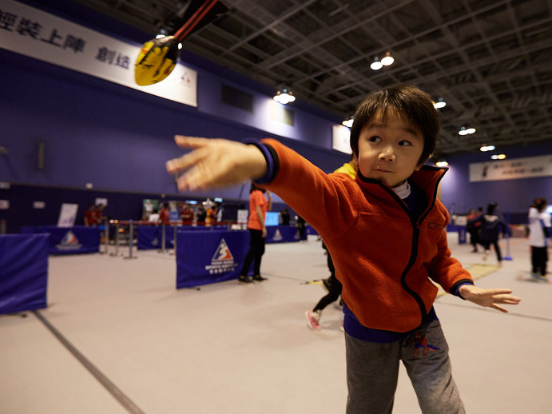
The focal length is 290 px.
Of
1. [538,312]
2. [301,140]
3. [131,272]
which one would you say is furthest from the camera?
[301,140]

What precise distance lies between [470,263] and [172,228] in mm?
9026

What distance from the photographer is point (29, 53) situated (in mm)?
7896

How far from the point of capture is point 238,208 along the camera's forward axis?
1015cm

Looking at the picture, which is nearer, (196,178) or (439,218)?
(196,178)

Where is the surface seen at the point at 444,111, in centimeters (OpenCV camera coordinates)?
(854, -481, 1437)

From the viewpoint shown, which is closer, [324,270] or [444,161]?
[324,270]

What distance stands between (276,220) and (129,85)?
7103 millimetres

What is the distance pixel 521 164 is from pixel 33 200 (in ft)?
85.3

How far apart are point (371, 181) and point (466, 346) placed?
2.32 metres

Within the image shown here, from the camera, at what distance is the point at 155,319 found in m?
3.15

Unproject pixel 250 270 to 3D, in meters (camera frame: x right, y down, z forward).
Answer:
(-0.48, 1.26, 5.85)

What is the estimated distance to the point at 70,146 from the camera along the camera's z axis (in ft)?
32.5

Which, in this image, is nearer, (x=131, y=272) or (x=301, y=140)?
(x=131, y=272)

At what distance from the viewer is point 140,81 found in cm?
226

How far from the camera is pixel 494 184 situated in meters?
19.8

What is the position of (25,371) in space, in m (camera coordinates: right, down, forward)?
(-1.69, 1.12, 2.12)

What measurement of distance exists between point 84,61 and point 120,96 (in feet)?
7.26

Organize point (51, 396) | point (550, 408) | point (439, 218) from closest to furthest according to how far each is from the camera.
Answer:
point (439, 218) → point (550, 408) → point (51, 396)

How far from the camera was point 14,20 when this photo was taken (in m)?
7.70

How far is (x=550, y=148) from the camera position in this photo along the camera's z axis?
17.8 metres

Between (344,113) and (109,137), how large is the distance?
11611 millimetres

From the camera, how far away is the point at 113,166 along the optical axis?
1072 centimetres
